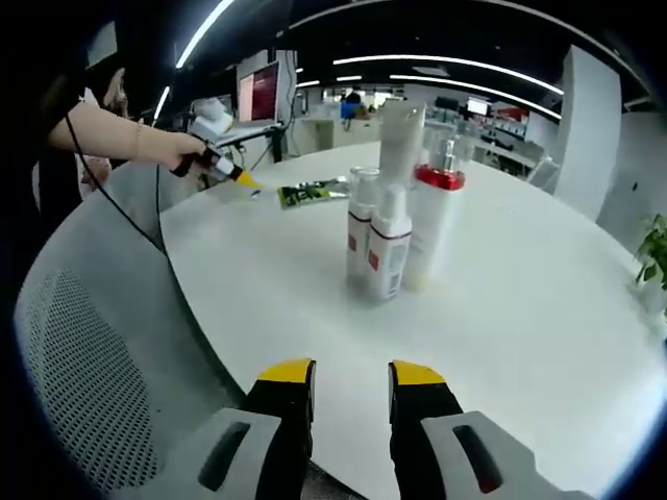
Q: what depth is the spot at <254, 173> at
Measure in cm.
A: 60.0
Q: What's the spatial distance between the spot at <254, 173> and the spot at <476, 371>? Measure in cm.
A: 70.3
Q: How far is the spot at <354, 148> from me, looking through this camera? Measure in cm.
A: 86.6
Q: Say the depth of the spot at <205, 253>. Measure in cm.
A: 28.8
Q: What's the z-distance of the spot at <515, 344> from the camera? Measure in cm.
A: 17.2
